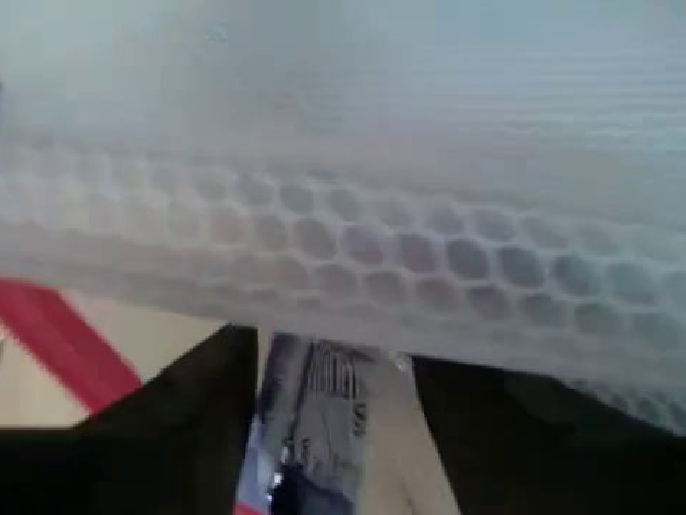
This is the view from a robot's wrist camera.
[request] The surface at 237,346 further away than the surface at 633,114?
[reply] no
[request] Which one is closer up, the surface at 480,78 or the surface at 620,420?
[reply] surface at 620,420
[request] Checking: how far is the surface at 0,403 from my camera right now, in centimeters? Roughly is fine.
[reply] 16
[request] Please report the distance between the lens and the surface at 258,436. (in centimeters) Roughly is fine.
[reply] 9
